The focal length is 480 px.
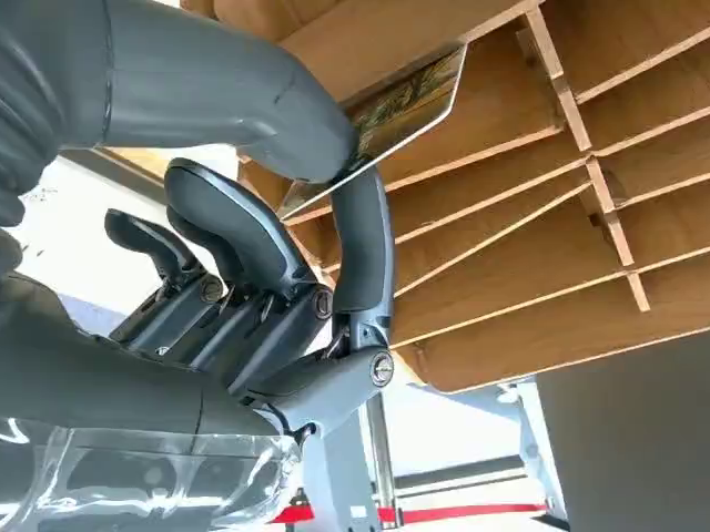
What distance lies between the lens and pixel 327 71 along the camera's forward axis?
0.16 m

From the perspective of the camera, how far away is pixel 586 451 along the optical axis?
0.807 ft

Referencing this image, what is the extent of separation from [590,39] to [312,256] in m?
0.12

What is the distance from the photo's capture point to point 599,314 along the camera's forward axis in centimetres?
19.6

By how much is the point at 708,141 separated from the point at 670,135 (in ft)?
0.04

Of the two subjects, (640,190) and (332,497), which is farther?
(332,497)

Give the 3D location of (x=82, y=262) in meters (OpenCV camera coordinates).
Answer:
(-0.166, -0.002, 0.290)

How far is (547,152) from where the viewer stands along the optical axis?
15.6 cm

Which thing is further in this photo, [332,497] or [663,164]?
[332,497]

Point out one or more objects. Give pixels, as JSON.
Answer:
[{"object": "card", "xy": [402, 104]}]

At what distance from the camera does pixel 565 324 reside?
20.2 centimetres

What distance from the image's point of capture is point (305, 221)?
19.1 centimetres

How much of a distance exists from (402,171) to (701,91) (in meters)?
0.09

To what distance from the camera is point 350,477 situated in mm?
1330

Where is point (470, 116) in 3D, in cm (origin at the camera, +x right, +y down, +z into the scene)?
(3.9, -5.0, 16.0)

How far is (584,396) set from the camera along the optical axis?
0.835 ft

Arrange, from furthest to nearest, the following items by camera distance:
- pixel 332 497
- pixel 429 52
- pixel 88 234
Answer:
1. pixel 332 497
2. pixel 88 234
3. pixel 429 52

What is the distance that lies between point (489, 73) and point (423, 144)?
0.03m
